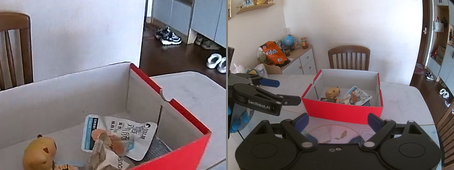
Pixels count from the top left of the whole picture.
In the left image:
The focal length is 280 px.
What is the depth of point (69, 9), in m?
1.134
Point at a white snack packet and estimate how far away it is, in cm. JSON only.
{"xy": [120, 134], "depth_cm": 42.1}
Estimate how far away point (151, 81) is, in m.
0.445
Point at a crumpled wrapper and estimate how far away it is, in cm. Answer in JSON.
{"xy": [101, 164], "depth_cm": 37.3}
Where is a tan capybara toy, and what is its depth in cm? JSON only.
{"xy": [39, 157], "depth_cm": 39.4}
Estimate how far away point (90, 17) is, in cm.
119.9
